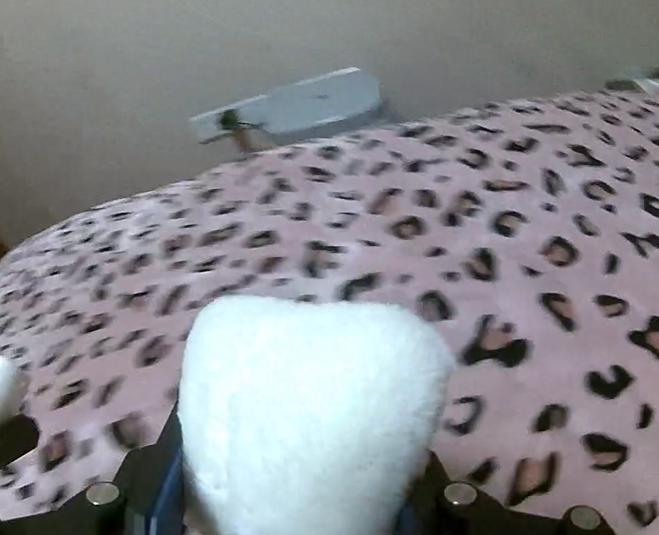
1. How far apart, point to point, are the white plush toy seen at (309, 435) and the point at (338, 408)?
~0.7 cm
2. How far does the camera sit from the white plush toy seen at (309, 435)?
Its depth is about 7.8 cm.
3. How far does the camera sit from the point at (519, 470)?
Maybe 21.2 cm.
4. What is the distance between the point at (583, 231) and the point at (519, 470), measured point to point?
My estimate is 20.6 cm.
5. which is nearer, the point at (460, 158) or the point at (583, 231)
That would be the point at (583, 231).
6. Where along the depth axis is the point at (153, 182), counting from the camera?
It's roughly 135.4 cm from the lens.
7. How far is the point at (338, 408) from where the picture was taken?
8.0 cm.
